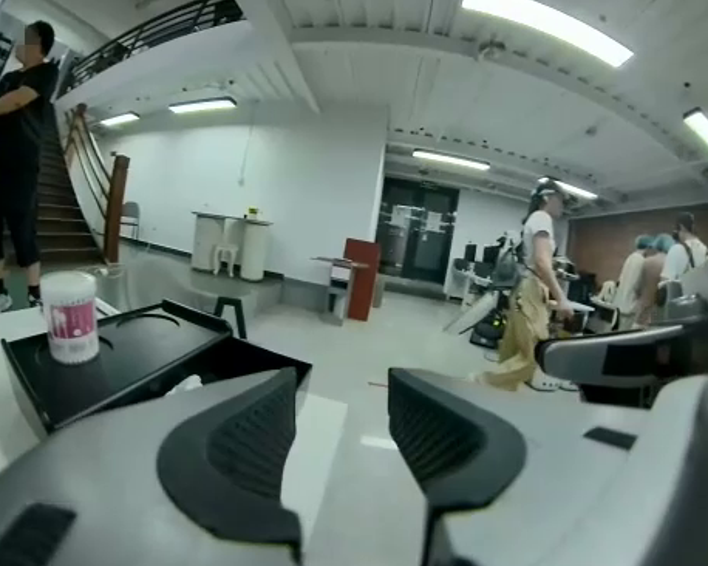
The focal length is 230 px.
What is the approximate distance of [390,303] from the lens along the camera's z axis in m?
4.08

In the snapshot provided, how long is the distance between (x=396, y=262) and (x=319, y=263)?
2.19m

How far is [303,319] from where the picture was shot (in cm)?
268.9

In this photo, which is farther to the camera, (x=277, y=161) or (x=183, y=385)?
(x=277, y=161)

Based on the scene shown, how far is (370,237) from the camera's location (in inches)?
120.82

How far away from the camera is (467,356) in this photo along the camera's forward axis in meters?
2.36

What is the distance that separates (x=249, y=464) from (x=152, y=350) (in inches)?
9.07

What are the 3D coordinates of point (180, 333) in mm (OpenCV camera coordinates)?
(-226, 71, 263)

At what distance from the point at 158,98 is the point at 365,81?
3.41 meters

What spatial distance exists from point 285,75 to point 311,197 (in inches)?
62.99

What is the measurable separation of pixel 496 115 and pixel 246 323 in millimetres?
3835

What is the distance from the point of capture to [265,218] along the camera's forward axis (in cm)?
299.3

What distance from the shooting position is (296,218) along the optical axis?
2.97 metres

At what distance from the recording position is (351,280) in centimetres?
273.0

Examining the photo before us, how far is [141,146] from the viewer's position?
283.2 centimetres

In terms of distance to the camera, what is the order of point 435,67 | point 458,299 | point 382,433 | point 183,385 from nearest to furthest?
1. point 183,385
2. point 382,433
3. point 435,67
4. point 458,299

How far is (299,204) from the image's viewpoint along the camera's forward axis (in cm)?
293.6

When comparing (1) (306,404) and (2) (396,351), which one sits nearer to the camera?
(1) (306,404)

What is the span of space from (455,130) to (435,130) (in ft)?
1.03

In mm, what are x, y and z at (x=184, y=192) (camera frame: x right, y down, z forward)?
(-2647, -1361, 2973)

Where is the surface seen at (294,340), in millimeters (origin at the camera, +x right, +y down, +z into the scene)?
(-553, 551, 2142)

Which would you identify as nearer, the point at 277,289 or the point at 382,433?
the point at 382,433

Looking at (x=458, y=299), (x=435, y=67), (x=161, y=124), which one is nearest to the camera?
(x=435, y=67)
